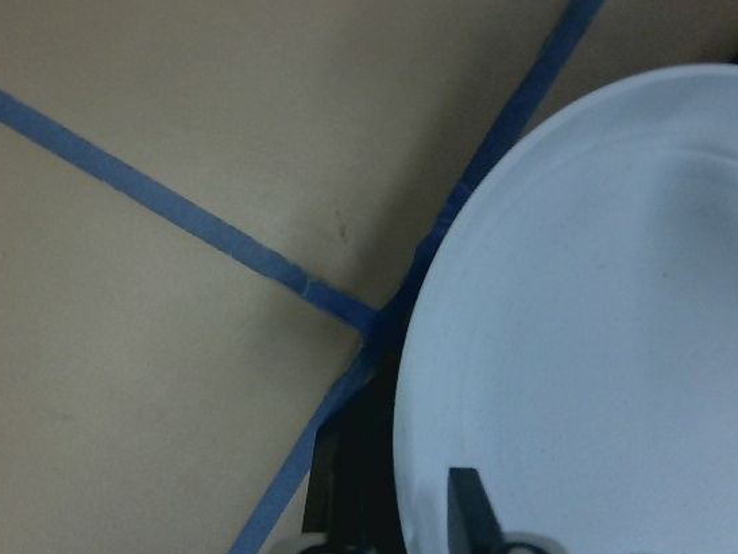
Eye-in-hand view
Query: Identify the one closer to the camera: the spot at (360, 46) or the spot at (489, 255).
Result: the spot at (489, 255)
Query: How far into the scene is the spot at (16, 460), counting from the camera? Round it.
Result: 23 centimetres
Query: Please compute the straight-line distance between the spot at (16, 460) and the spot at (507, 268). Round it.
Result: 19 centimetres
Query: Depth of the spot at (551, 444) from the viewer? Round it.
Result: 20 centimetres
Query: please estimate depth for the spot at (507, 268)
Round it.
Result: 18 centimetres
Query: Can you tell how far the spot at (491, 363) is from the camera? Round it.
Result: 19 centimetres
